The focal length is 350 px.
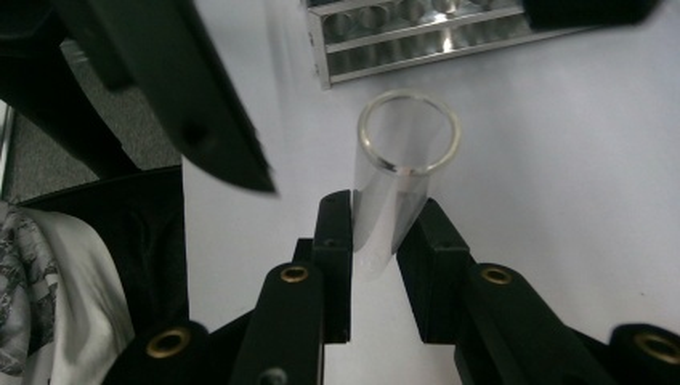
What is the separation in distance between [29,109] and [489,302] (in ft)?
1.523

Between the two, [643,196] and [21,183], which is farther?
[21,183]

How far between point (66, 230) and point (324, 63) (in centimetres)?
28.6

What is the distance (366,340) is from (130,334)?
22.5cm

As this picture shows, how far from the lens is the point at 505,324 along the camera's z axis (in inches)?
2.15

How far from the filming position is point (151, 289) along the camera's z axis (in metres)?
0.319

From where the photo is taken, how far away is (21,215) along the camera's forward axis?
0.304 m

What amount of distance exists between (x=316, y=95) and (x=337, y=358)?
0.174 meters

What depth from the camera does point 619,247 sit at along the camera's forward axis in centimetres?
20.4

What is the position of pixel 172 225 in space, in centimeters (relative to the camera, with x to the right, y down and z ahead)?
(-16.6, 3.3, 34.5)

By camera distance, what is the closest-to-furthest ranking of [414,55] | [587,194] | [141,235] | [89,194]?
1. [587,194]
2. [414,55]
3. [141,235]
4. [89,194]

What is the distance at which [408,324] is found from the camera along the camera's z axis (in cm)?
19.7

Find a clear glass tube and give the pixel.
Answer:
(400,180)

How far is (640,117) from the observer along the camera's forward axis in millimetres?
232

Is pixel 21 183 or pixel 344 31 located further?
pixel 21 183

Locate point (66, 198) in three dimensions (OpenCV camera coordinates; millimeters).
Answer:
(-344, 7, 436)

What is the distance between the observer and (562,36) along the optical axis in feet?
0.844

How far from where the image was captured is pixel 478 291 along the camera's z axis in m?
0.063
